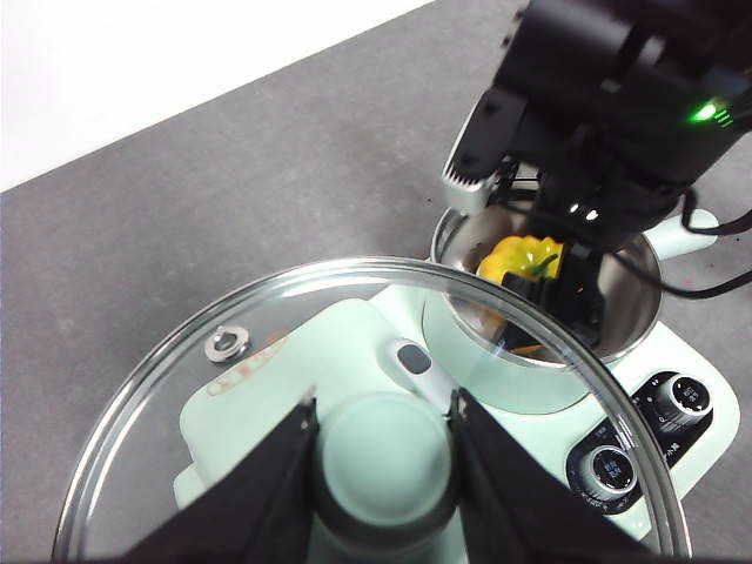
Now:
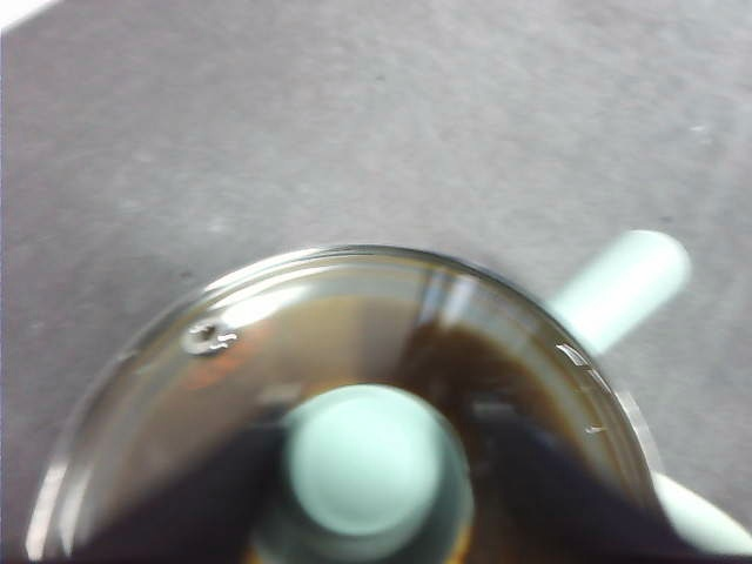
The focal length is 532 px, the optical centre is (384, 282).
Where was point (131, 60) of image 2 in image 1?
[410, 76]
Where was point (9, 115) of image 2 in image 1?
[339, 95]
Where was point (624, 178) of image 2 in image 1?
[715, 208]
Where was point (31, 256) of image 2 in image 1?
[349, 172]
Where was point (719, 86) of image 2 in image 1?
out of view
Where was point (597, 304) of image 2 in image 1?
[667, 233]
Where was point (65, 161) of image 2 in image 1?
[369, 127]
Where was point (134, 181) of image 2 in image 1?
[406, 145]
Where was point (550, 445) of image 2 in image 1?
on the gripper
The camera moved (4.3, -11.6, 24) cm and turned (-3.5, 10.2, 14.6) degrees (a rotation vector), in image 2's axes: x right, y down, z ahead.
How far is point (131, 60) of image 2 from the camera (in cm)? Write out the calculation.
Same point in image 1: (410, 76)
Lens distortion: small
With the camera's turn undone = (410, 76) rotated by (3.5, -10.2, -14.6) degrees = (256, 47)
Shift in x = 256 - 131 = 125 px
Pixels from centre = 256 - 384 = -128 px
Depth = (focal length * move right - pixels from centre * move ahead) / shift = (532 * 4.3 - (-128) * 24) / 125 = (2287.6 - (-3072)) / 125 = 5359.6 / 125 = 42.9 cm
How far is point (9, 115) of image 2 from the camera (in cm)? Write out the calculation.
Same point in image 1: (339, 95)
Lens distortion: small
With the camera's turn undone = (339, 95) rotated by (3.5, -10.2, -14.6) degrees = (186, 81)
Shift in x = 186 - 9 = 177 px
Pixels from centre = 186 - 384 = -198 px
Depth = (focal length * move right - pixels from centre * move ahead) / shift = (532 * 4.3 - (-198) * 24) / 177 = (2287.6 - (-4752)) / 177 = 7039.6 / 177 = 39.8 cm
